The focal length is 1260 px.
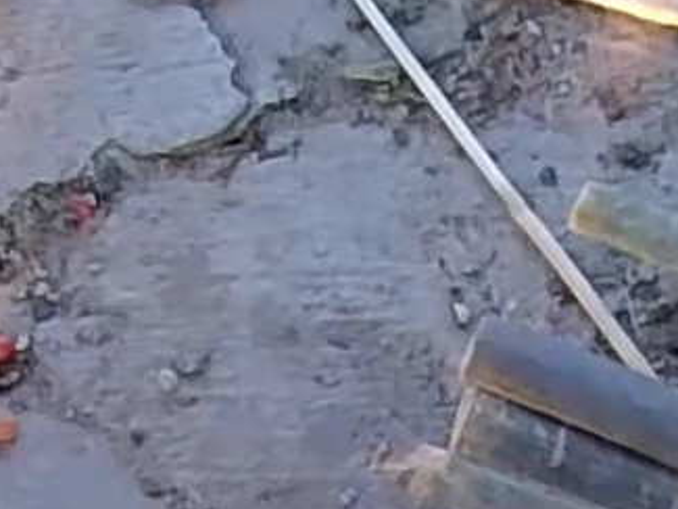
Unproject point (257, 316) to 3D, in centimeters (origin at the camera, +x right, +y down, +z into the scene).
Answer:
(-4.6, 3.4, 70.8)

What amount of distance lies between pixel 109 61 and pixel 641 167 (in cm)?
34.6

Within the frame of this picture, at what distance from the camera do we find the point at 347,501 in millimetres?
651

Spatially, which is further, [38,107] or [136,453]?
[38,107]

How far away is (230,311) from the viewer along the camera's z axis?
2.331 feet

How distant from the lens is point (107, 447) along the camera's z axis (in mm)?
672

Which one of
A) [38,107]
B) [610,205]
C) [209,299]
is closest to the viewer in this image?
[610,205]

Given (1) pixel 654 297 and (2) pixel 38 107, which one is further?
(2) pixel 38 107

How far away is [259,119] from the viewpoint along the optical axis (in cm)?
78.7

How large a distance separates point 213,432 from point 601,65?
1.156 feet

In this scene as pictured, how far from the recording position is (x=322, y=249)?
0.737 metres

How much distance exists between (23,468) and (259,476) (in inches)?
4.88

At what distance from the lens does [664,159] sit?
2.547 feet

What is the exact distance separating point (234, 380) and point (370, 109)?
0.684 ft

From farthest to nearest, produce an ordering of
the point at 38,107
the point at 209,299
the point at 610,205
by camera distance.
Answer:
the point at 38,107 > the point at 209,299 > the point at 610,205

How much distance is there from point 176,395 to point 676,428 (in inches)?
10.49

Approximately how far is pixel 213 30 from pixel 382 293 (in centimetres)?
22.6

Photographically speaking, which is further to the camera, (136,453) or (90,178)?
(90,178)

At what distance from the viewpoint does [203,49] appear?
0.814m

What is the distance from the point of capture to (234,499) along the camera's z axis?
65.3 cm

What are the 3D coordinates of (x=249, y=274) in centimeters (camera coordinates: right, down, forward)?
(-5.2, 1.1, 72.4)

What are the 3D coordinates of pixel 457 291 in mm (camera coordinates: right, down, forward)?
(68, 21, 725)

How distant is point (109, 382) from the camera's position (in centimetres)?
69.3
